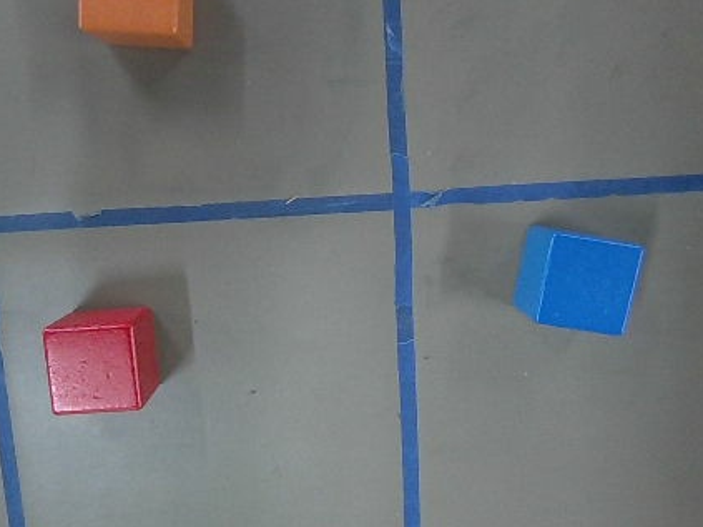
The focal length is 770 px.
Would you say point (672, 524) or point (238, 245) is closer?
point (238, 245)

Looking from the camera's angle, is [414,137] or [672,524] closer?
[414,137]

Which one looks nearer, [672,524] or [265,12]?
[265,12]

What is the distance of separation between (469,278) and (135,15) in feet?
0.753

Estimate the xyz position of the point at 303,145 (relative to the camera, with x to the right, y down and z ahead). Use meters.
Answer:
(-0.027, -0.067, 0.441)

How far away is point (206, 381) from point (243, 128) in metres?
0.149

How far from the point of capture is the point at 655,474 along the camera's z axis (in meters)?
0.474

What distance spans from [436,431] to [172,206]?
20.5cm

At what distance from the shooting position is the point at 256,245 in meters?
0.446

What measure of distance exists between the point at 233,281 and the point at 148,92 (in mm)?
116

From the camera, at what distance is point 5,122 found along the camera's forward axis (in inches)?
17.00

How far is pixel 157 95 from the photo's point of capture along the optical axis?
0.434m

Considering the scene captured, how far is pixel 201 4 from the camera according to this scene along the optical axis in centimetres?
42.9

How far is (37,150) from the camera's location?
43.4cm

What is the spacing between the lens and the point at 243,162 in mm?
440

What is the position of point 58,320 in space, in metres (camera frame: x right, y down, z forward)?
(-0.162, 0.031, 0.422)

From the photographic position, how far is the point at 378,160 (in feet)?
1.454

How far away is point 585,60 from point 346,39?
5.25 inches

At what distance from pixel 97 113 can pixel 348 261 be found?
16.4 centimetres

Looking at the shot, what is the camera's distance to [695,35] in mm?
443

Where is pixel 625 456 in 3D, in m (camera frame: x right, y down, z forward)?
(0.166, 0.117, 0.472)
